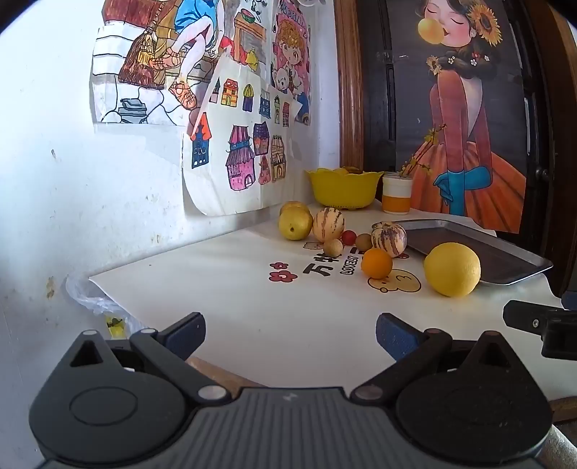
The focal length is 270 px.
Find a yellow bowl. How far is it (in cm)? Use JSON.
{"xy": [335, 189], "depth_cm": 64.7}
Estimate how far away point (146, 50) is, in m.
0.21
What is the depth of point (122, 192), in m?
0.24
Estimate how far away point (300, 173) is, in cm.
68.9
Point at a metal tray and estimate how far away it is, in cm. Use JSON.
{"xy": [505, 264], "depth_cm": 30.1}
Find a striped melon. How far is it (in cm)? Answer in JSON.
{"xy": [329, 220], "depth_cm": 38.8}
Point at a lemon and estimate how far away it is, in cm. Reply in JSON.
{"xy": [451, 266], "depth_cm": 22.0}
